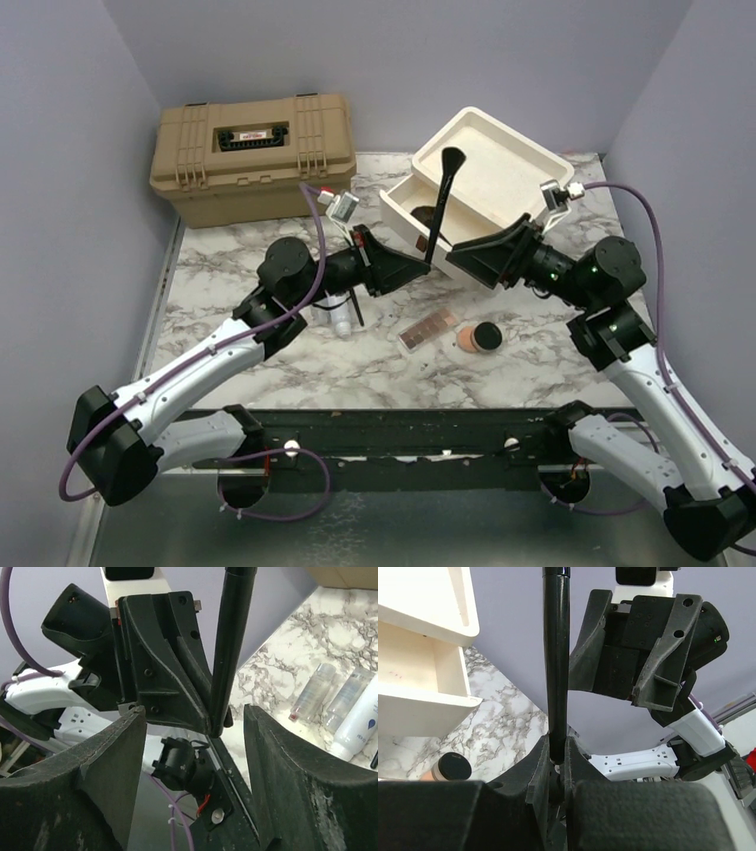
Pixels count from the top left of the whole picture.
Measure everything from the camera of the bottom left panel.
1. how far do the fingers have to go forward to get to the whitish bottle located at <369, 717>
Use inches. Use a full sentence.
The whitish bottle located at <369, 717> lies ahead of the gripper tips, along the gripper axis, by 6.3 in.
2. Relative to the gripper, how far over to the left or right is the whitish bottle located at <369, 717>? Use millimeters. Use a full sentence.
The left/right gap between the gripper fingers and the whitish bottle located at <369, 717> measures 250 mm to the right.
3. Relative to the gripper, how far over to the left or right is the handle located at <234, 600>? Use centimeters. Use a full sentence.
The left/right gap between the gripper fingers and the handle located at <234, 600> measures 1.8 cm to the right.
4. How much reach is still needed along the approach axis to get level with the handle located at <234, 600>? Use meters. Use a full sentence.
The axial distance from the jaws to the handle located at <234, 600> is 0.035 m.
